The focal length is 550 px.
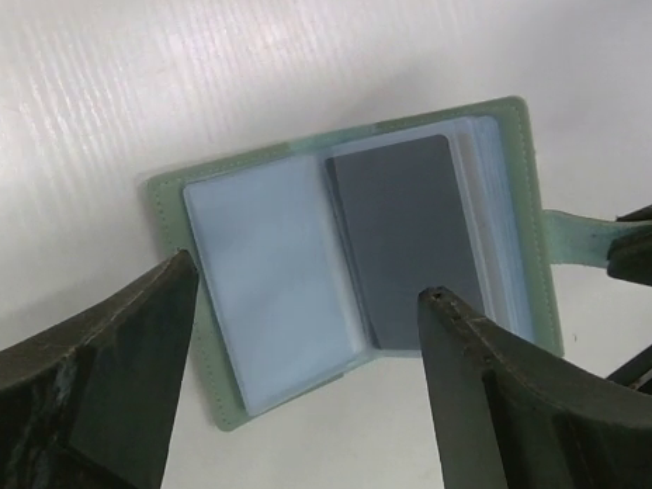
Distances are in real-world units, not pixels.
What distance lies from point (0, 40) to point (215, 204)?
88 mm

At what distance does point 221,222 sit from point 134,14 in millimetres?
81

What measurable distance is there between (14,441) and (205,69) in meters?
0.166

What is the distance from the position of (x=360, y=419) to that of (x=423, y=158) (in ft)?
0.408

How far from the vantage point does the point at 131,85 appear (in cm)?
19.5

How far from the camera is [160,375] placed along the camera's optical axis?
0.396ft

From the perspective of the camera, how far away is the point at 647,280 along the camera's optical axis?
0.171 metres

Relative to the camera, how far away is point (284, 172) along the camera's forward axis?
0.221 meters

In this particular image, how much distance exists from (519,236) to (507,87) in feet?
0.357

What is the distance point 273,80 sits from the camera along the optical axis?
217 mm

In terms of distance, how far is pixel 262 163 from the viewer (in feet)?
0.714

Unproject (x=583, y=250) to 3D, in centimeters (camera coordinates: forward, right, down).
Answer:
(18.5, 8.7, 0.2)

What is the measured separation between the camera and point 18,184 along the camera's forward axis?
18.3 centimetres

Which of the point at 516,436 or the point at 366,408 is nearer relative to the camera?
the point at 516,436

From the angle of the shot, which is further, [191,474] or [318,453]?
[318,453]

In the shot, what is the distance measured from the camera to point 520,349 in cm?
9.6

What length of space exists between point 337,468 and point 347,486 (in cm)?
1.1

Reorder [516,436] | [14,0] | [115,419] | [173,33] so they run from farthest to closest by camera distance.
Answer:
[173,33] > [14,0] > [115,419] > [516,436]

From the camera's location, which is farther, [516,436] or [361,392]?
[361,392]

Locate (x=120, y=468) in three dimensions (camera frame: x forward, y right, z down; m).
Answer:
(0.098, -0.036, 0.040)

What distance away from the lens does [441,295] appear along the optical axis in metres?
0.132

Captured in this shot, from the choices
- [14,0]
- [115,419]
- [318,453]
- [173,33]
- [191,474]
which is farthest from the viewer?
[318,453]

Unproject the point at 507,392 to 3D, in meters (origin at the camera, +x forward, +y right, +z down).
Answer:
(0.080, 0.026, 0.021)
